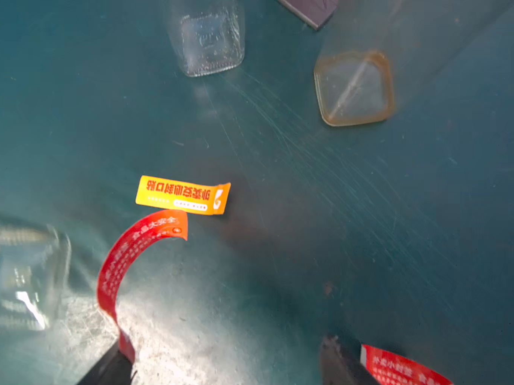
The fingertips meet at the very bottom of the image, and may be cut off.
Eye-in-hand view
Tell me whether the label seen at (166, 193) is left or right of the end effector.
Left for the label seen at (166, 193).
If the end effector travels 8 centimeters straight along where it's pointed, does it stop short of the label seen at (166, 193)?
Yes
